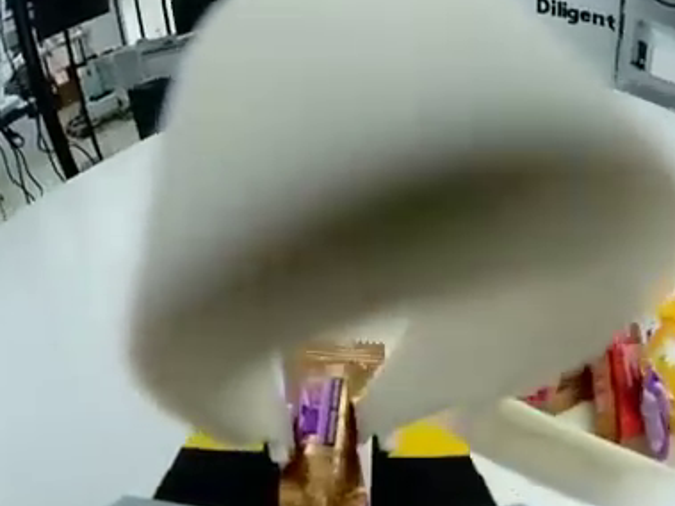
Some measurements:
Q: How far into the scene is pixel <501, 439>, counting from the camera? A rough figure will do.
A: 14 cm
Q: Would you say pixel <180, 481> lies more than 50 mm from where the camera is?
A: yes
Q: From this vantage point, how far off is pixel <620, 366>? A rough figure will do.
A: 12 cm
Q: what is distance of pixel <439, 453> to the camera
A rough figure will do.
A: 8 cm
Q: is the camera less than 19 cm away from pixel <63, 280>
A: no
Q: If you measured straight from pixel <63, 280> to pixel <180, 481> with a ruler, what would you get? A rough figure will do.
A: 26 cm
